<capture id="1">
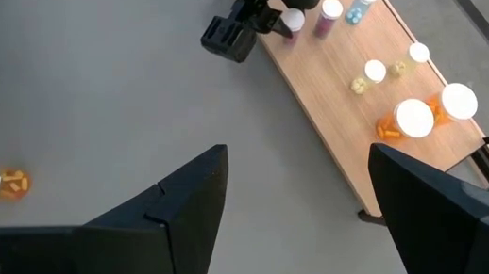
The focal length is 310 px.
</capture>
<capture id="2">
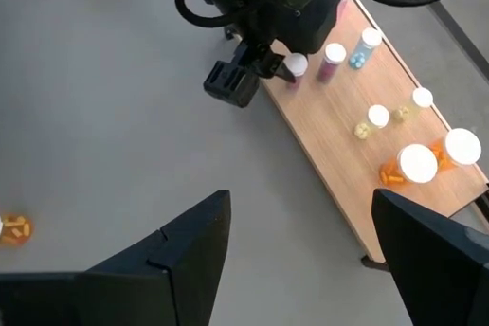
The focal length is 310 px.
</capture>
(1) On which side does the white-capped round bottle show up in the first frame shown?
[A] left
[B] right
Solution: B
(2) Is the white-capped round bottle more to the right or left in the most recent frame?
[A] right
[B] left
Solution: A
